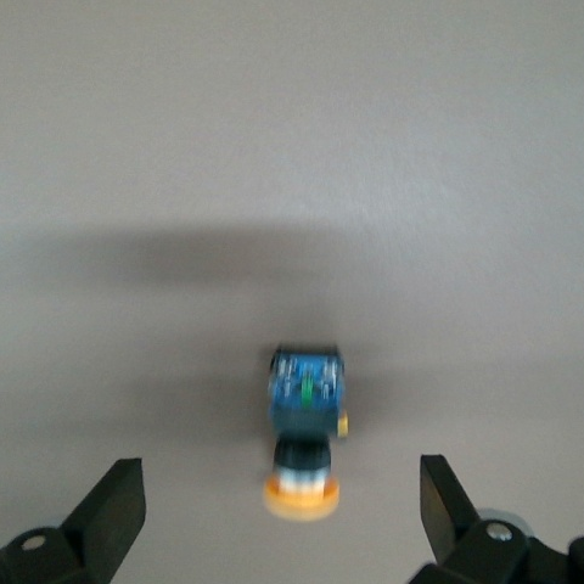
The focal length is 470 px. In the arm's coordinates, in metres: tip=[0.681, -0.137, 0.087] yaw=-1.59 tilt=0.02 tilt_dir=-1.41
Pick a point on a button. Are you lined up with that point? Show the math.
Button: at (302, 439)
Spot straight below the gripper: (287, 404)
Gap right in the image ≈ 0.006 m
Gap up in the image ≈ -0.020 m
Image right, in the arm's axes = (cos(yaw), sin(yaw)) = (cos(-1.59), sin(-1.59)) = (-0.019, -1.000)
Image up, in the arm's axes = (-sin(yaw), cos(yaw)) = (1.000, -0.019)
Move = gap right × image right + gap up × image up = 0.006 × (-0.019, -1.000) + (-0.020) × (1.000, -0.019) = (-0.020, -0.006) m
Target = tip + move = (0.681, -0.137) + (-0.020, -0.006) = (0.661, -0.143) m
Distance to move = √((-0.020)² + (-0.006)²) = 0.021 m
Lined up (within 0.02 m)? 0.021 ≥ 0.02, so no
